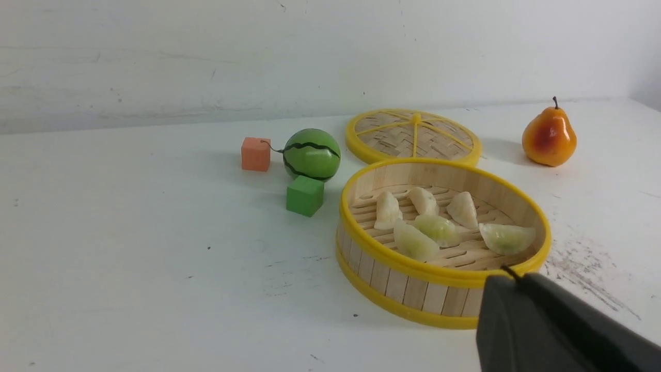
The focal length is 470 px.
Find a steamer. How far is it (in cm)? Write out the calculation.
Position in the image: (413, 290)
Edge pixels: (338, 223), (543, 264)
Apparent span = √((543 - 338)² + (264 - 223)²) = 209 px
Physical span ≈ 20.6 cm
Distance = focal length × physical span / apparent span = 470 × 20.6 / 209 = 46.3 cm
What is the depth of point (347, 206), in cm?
49.6
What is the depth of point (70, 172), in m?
0.622
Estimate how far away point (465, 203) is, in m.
0.551
